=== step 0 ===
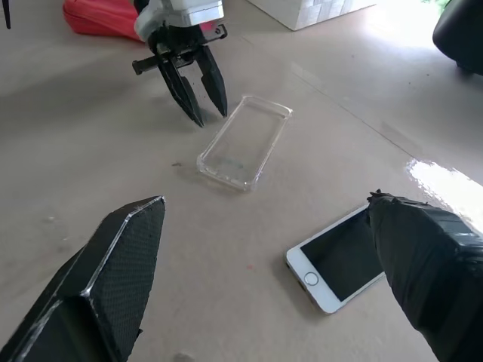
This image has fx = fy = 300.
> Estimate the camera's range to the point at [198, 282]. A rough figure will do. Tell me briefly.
That's 222 mm.
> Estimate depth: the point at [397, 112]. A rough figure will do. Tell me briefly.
Depth: 352 mm.
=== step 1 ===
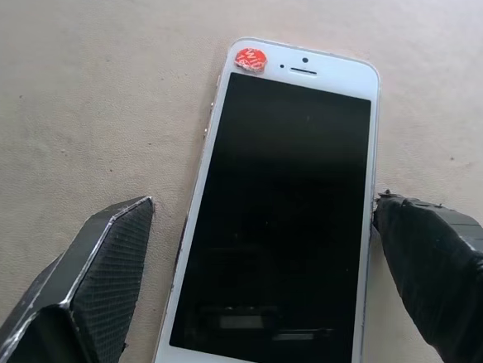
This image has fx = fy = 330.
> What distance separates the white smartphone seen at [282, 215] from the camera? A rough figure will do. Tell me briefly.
Looks like 103 mm.
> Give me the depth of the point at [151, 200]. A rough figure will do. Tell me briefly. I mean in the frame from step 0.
96 mm from the camera.
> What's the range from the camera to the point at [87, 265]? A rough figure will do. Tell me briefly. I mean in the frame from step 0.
62 mm, roughly.
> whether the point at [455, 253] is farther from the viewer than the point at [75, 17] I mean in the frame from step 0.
Nope
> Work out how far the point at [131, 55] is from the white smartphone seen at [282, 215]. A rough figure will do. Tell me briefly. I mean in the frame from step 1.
The distance is about 82 mm.
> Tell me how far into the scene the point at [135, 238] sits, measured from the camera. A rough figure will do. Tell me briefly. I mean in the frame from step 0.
It's roughly 78 mm from the lens.
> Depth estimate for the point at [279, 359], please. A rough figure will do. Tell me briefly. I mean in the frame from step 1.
90 mm.
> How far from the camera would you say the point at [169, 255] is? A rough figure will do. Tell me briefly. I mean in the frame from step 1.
Around 99 mm.
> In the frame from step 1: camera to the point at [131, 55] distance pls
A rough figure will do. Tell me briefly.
Roughly 121 mm.
